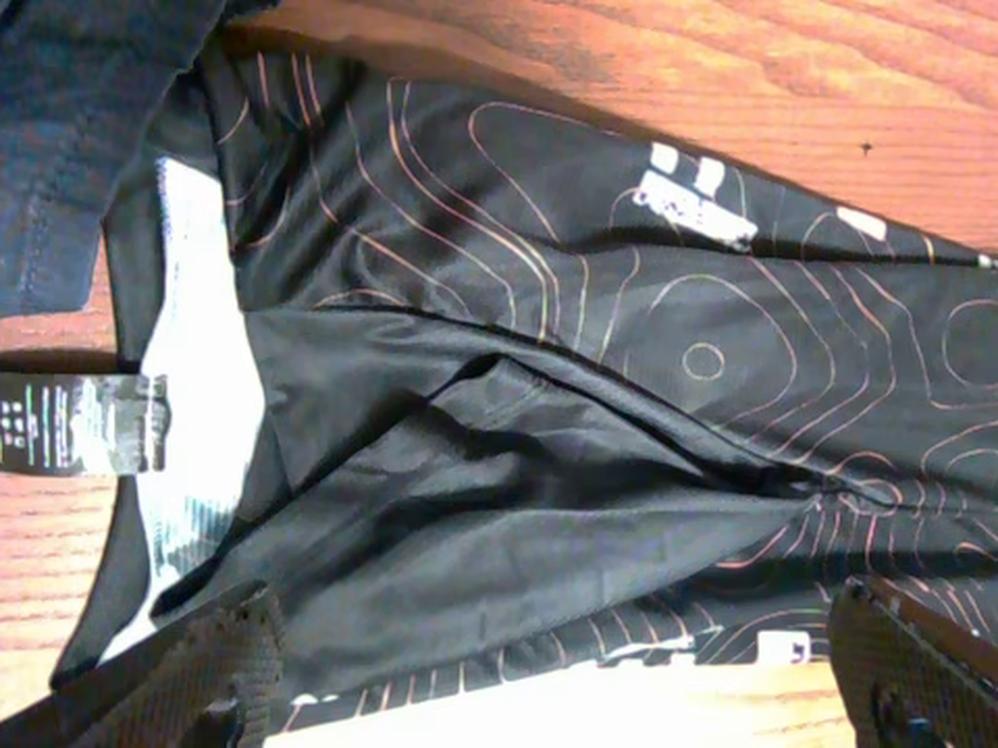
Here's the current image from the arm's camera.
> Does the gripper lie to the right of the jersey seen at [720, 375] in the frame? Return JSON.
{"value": false}
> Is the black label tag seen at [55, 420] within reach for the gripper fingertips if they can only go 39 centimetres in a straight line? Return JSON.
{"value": true}
